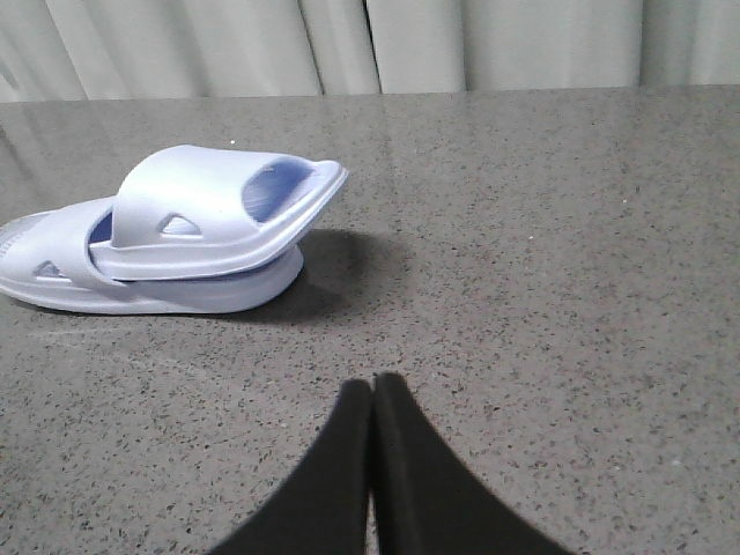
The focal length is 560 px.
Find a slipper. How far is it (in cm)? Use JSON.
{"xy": [199, 211], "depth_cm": 31.5}
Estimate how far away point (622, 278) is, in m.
0.337
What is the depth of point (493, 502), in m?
0.071
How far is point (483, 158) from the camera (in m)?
0.482
